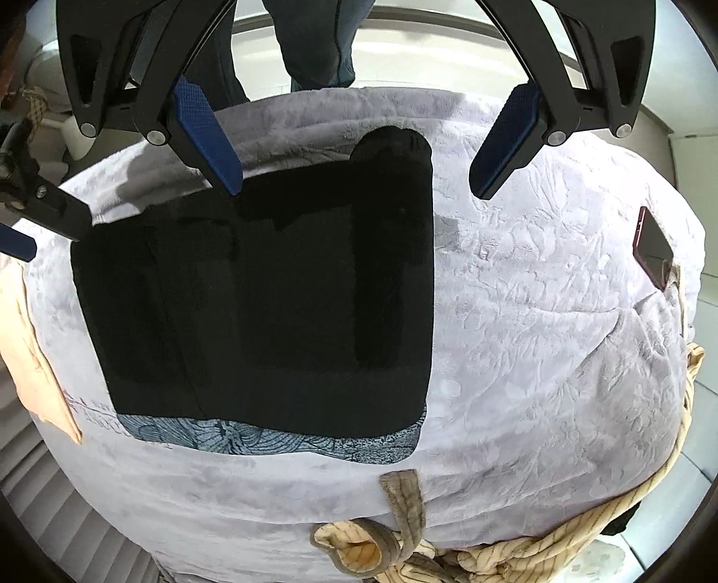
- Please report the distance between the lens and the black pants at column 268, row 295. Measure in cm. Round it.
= 15
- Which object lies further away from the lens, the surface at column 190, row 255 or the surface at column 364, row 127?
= surface at column 364, row 127
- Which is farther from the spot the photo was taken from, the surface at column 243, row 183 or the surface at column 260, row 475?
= surface at column 260, row 475
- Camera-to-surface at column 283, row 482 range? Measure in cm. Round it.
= 25
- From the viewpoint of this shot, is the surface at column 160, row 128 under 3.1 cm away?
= no
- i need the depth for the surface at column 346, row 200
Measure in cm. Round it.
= 14
